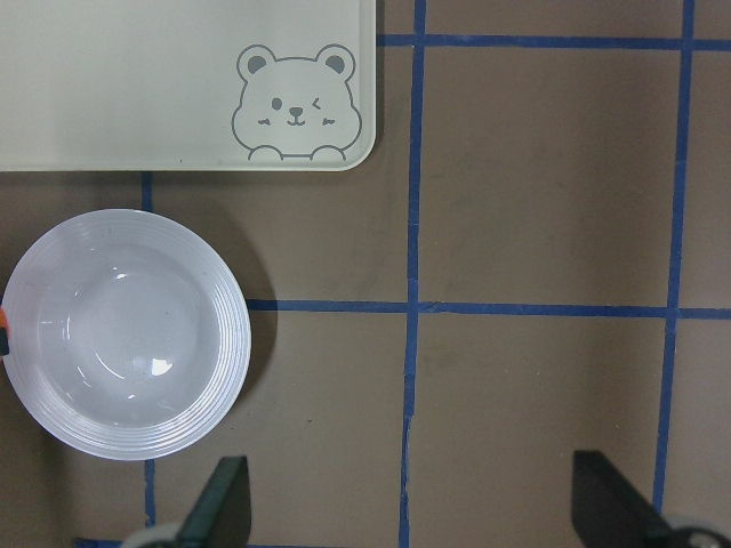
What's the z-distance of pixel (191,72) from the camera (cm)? It's about 47.3 cm away.
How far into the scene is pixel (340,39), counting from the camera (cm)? About 46.8 cm from the camera.
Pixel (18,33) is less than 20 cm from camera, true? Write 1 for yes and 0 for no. 0
